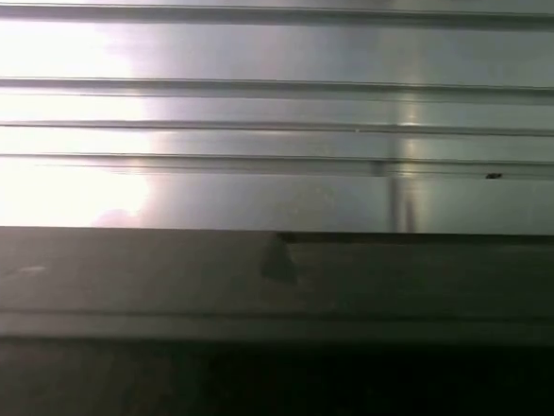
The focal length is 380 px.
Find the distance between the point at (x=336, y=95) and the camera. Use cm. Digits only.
19.9
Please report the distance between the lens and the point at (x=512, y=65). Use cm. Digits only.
19.8
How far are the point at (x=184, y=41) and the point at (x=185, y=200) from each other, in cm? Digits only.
8.5
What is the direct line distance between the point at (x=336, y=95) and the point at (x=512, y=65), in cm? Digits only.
9.6
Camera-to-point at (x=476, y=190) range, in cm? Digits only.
20.6
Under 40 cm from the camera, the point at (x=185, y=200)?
yes
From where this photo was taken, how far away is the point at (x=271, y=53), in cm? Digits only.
19.8
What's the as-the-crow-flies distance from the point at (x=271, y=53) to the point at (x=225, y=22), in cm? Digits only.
3.0
